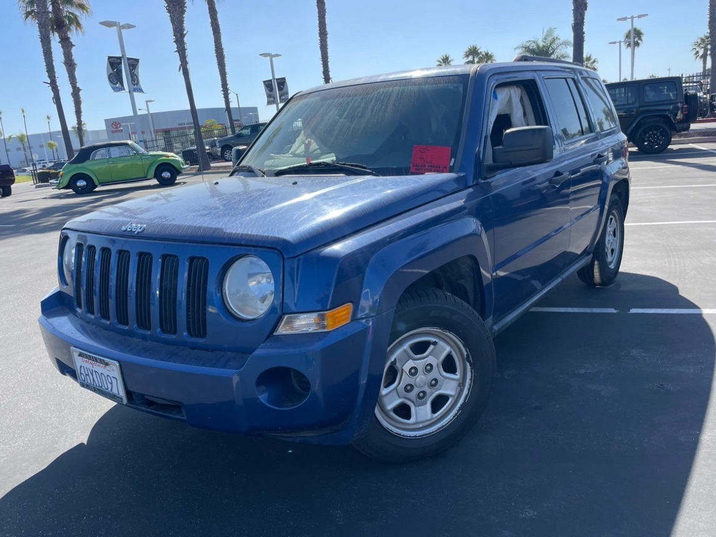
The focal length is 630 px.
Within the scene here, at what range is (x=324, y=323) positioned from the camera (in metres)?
2.38

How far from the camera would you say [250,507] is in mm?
2709

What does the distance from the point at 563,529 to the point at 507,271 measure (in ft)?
4.89

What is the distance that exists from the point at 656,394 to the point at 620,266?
10.3 feet

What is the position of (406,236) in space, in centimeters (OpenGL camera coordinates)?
(21, 14, -271)

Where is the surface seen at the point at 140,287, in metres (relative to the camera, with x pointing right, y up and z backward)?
(-0.95, -0.08, -2.74)

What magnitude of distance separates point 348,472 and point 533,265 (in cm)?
176

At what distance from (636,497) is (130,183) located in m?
22.2

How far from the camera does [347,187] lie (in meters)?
3.06

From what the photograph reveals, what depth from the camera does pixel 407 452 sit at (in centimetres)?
288

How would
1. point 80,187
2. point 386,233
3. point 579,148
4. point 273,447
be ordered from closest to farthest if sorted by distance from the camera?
point 386,233, point 273,447, point 579,148, point 80,187

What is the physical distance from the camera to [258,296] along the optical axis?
8.07ft

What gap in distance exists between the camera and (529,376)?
387cm

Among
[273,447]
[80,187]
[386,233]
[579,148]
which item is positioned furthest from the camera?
[80,187]

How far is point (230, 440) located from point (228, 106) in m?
32.4

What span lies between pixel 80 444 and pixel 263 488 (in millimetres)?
1191

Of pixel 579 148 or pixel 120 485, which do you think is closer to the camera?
pixel 120 485

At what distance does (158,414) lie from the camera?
8.78 feet

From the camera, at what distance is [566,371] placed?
3.91 metres

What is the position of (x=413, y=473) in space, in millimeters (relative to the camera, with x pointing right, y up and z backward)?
(260, -952, -2908)

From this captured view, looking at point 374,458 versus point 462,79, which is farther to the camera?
point 462,79

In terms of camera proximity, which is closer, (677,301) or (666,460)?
(666,460)

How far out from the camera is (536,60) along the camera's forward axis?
180 inches
